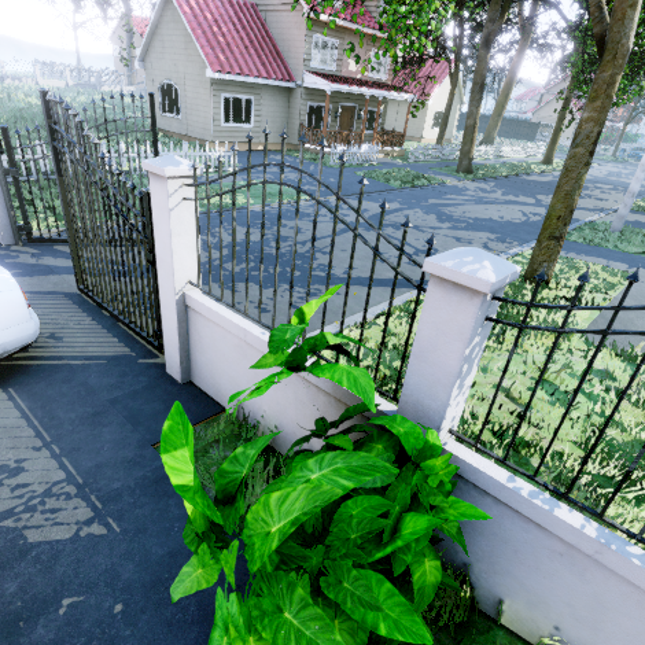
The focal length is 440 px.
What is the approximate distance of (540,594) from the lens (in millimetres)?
2905

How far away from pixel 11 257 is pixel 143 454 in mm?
6367

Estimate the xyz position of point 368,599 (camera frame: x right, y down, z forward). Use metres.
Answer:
(0.23, 1.39, 2.11)

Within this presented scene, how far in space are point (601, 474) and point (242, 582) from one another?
369cm

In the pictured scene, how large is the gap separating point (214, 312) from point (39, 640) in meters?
3.02

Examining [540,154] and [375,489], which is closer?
[375,489]

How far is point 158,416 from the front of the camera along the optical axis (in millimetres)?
4883

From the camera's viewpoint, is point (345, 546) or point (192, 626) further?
point (192, 626)

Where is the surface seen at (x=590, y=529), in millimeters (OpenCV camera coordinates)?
(1632, 1264, 2594)

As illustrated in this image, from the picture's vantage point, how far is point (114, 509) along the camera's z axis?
3736mm

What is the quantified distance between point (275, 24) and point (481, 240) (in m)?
18.4

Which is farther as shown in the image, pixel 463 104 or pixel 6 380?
pixel 463 104

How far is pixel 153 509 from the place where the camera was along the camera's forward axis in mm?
3778

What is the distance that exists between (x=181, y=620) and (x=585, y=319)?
8.65m

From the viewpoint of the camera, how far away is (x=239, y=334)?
4.47m

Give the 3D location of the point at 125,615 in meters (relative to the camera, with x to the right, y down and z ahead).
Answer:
(-1.41, 2.09, 2.97)

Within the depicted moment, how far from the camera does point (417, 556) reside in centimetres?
260

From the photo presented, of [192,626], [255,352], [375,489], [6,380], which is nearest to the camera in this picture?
[375,489]

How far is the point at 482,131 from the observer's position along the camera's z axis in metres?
65.9

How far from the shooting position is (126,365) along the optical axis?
5701mm

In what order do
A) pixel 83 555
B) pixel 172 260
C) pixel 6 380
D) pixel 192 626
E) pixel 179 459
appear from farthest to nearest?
pixel 6 380, pixel 172 260, pixel 83 555, pixel 192 626, pixel 179 459

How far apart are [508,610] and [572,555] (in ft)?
2.72

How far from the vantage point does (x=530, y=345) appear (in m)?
7.27
